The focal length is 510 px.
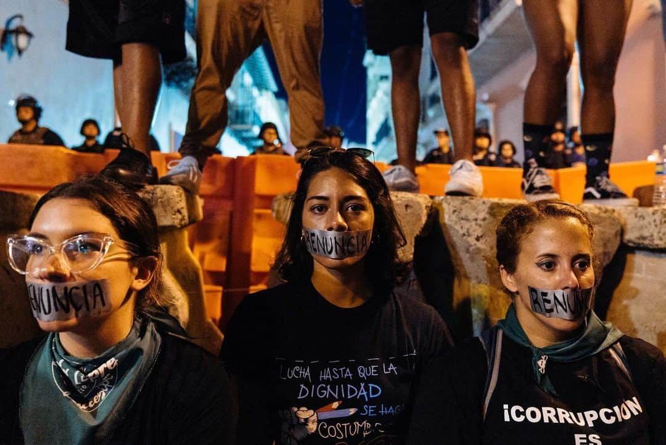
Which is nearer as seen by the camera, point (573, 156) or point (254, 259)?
point (254, 259)

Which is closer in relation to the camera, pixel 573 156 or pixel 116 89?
pixel 116 89

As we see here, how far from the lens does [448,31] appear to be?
108 inches

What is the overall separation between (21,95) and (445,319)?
7707mm

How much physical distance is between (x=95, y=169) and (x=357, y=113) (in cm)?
3359

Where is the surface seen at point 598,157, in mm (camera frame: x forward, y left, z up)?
(2668, -1379, 338)

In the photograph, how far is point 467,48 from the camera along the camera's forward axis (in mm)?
2848

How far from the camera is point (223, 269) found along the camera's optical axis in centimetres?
349

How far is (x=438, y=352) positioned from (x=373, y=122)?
30.4 meters

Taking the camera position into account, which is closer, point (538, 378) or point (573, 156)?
point (538, 378)

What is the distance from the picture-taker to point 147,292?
137cm

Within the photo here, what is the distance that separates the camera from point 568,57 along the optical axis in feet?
8.42

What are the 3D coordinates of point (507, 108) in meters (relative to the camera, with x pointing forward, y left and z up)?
(12.95, -4.39, 2.87)

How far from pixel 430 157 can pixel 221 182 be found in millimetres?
3650

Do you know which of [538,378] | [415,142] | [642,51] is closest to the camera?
[538,378]

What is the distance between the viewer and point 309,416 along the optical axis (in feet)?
4.93

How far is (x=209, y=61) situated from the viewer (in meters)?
2.72

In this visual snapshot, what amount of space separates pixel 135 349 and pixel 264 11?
7.03 ft

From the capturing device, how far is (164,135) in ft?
43.3

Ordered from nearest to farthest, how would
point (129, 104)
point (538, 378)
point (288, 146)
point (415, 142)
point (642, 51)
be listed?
1. point (538, 378)
2. point (129, 104)
3. point (415, 142)
4. point (642, 51)
5. point (288, 146)

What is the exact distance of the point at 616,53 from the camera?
8.59 ft

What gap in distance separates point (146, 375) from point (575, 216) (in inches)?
49.0

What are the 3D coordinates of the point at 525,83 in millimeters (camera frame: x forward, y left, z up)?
(11586, -4346, 3136)
